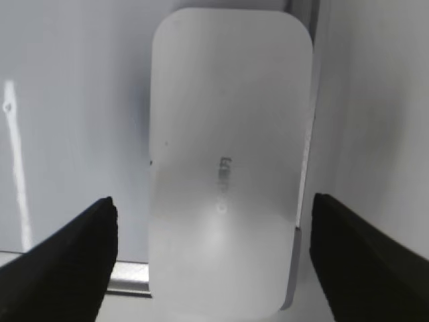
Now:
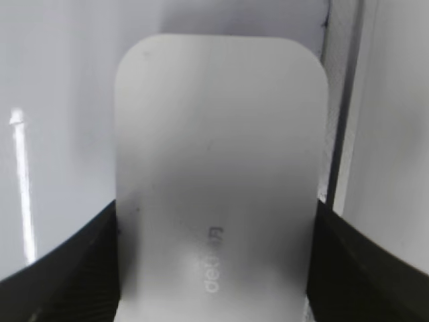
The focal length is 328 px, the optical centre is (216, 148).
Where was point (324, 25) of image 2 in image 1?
out of view
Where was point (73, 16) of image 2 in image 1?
out of view
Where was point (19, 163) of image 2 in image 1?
out of view
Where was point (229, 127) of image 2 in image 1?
out of view
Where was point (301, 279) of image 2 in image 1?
moved
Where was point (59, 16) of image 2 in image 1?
out of view
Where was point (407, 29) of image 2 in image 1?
out of view
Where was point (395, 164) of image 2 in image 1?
out of view
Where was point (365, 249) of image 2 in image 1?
on the gripper
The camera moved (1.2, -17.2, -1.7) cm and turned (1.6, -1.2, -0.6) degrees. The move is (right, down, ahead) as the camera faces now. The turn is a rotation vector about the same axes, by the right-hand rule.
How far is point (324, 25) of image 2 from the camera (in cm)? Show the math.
Same point in image 1: out of view, so can't triangulate
Estimated depth ≈ 13.3 cm
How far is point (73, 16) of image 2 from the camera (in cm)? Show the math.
Same point in image 1: out of view, so can't triangulate
Estimated depth ≈ 13.9 cm
